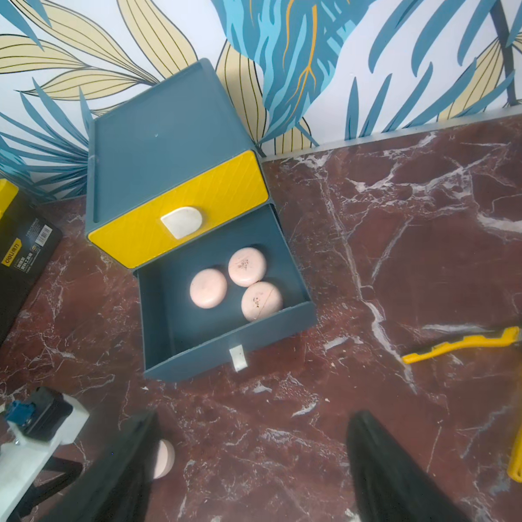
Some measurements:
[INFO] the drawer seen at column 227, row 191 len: 184 millimeters.
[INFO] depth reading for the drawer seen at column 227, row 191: 305 millimeters.
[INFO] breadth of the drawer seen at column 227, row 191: 57 millimeters.
